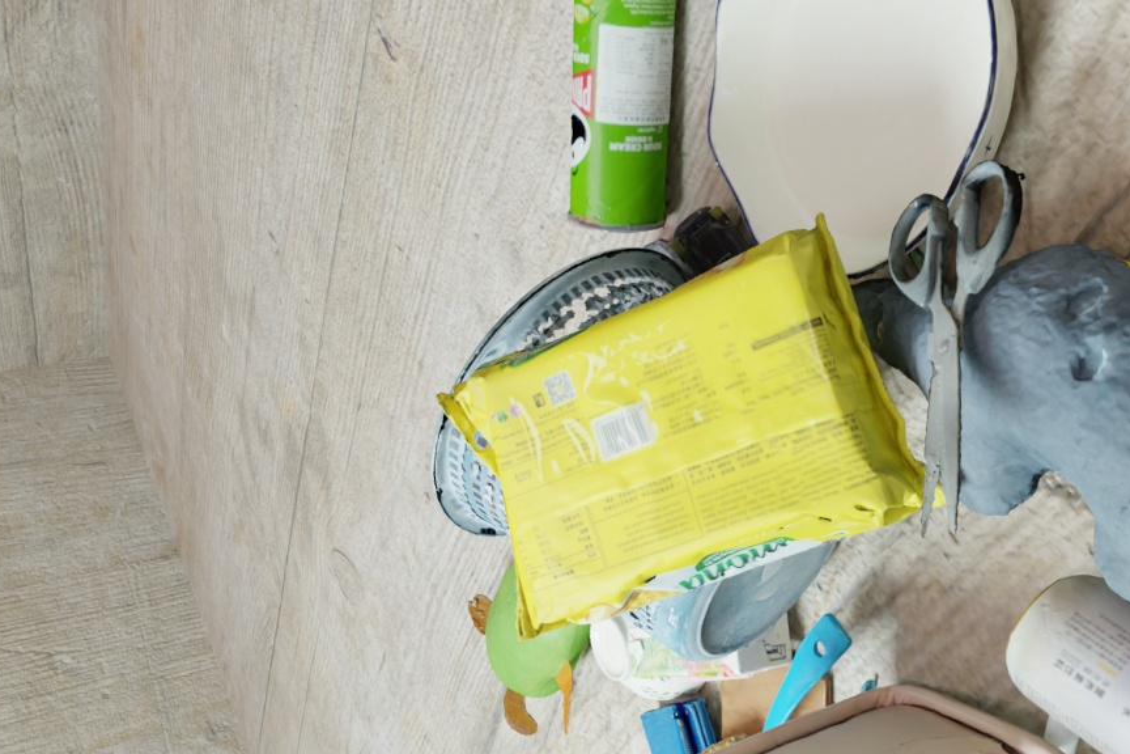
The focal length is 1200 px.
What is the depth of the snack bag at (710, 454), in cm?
61.9
